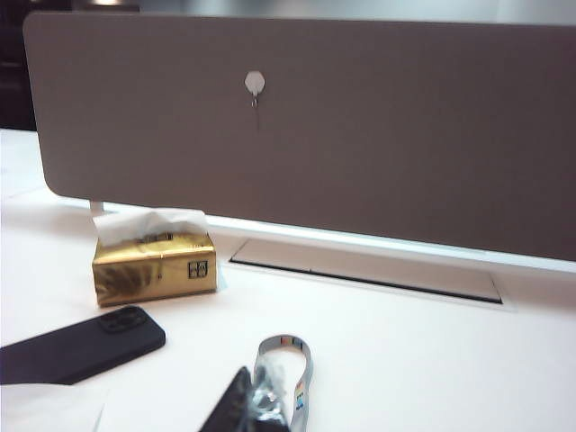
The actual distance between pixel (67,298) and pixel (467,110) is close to 57 cm.
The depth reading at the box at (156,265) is 47 cm.
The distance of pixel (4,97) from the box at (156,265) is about 190 cm.
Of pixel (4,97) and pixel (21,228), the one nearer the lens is pixel (21,228).
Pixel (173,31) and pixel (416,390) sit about 59 cm from each other.
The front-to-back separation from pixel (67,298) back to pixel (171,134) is 20 cm.
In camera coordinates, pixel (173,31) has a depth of 63 cm.
